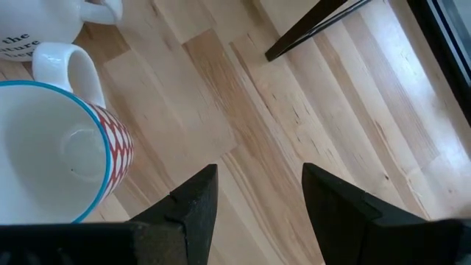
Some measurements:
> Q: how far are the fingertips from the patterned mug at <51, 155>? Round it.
20 cm from the fingertips.
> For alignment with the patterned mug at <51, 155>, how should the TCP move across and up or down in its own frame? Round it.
Move 18 cm left and 4 cm down.
